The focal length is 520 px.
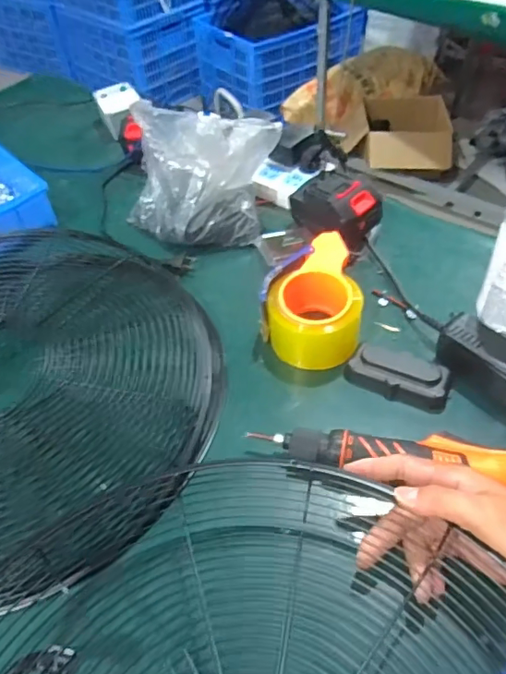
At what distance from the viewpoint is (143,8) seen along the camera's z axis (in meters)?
2.187

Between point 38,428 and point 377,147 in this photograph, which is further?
point 377,147

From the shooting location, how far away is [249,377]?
579 millimetres

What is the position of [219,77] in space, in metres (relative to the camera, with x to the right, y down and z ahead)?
(-0.148, -1.141, 2.280)

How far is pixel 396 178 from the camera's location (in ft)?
6.601

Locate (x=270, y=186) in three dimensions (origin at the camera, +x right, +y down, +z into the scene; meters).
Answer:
(0.025, -0.224, 0.769)

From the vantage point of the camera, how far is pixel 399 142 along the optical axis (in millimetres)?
1881

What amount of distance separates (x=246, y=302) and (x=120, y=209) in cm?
29.2

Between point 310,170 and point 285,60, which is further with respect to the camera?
point 285,60

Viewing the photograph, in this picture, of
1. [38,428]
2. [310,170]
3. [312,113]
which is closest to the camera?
[38,428]

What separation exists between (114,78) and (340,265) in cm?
220.8

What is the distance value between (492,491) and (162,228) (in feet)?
1.754

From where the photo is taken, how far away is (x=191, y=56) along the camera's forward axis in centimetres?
231.1

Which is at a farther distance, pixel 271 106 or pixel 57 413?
pixel 271 106

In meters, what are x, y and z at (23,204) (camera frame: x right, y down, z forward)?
(-0.325, -0.188, 0.735)

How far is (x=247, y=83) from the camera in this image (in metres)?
2.215

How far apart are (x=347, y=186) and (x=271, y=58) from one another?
1800mm

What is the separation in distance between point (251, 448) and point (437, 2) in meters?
1.656

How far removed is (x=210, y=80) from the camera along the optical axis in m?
2.338

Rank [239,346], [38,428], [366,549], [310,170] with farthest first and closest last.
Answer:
[310,170], [239,346], [38,428], [366,549]

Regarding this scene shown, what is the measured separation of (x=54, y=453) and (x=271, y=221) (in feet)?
1.449

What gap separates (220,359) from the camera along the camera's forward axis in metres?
0.596

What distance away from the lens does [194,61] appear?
2.320 meters
